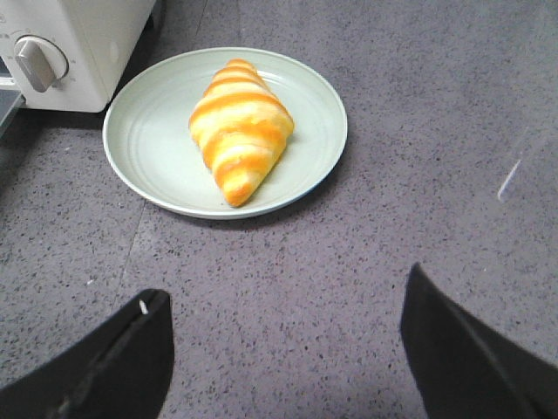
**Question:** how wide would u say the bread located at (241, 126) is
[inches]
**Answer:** about 2.9 inches

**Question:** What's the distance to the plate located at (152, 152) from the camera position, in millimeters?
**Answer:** about 357 millimeters

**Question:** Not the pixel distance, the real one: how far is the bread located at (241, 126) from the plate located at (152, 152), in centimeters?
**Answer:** about 8.6 centimeters

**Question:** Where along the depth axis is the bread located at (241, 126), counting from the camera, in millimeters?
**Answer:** about 321 millimeters

